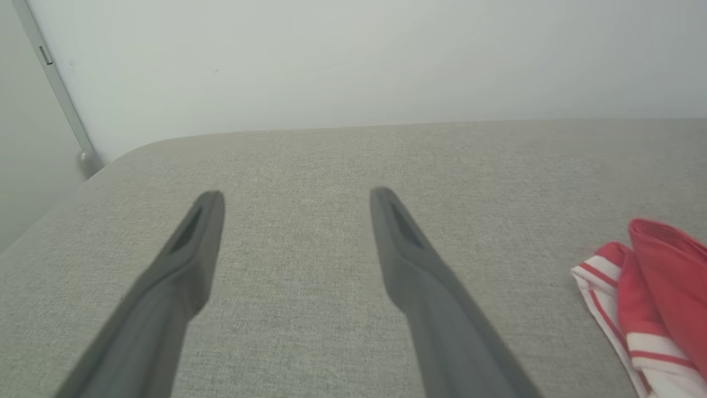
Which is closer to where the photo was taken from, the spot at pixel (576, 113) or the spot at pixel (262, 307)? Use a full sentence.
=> The nearer to the camera, of the spot at pixel (576, 113) and the spot at pixel (262, 307), is the spot at pixel (262, 307).
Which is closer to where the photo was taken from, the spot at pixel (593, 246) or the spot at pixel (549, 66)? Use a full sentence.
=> The nearer to the camera, of the spot at pixel (593, 246) and the spot at pixel (549, 66), is the spot at pixel (593, 246).
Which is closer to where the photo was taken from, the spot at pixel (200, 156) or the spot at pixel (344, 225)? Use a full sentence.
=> The nearer to the camera, of the spot at pixel (200, 156) and the spot at pixel (344, 225), is the spot at pixel (344, 225).
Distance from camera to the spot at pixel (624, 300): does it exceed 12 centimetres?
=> Yep.
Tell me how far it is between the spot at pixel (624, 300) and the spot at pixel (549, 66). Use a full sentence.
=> From the spot at pixel (624, 300) to the spot at pixel (549, 66) it is 50.5 centimetres.
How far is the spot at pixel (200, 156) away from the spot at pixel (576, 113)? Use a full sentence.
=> From the spot at pixel (200, 156) to the spot at pixel (576, 113) it is 61.4 centimetres.
